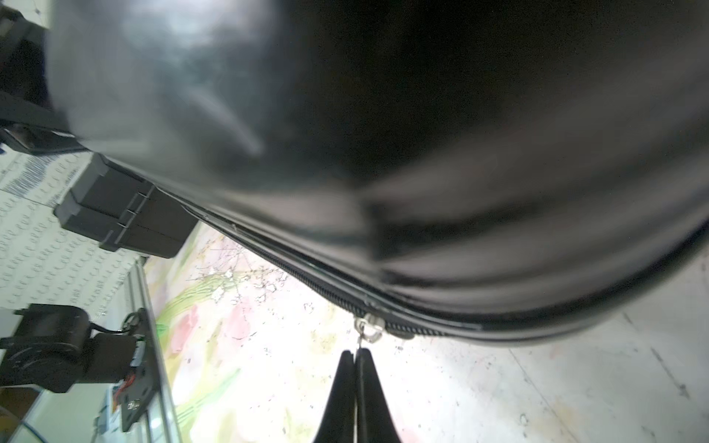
Which is farther out, the spot at pixel (201, 412) or the spot at pixel (519, 357)?
spot at pixel (201, 412)

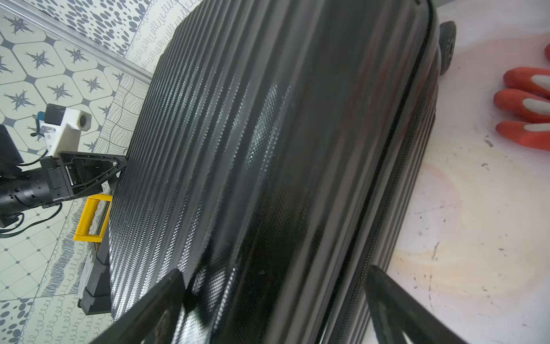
Which is farther out, the spot at pixel (499, 83) or the spot at pixel (98, 292)?
spot at pixel (98, 292)

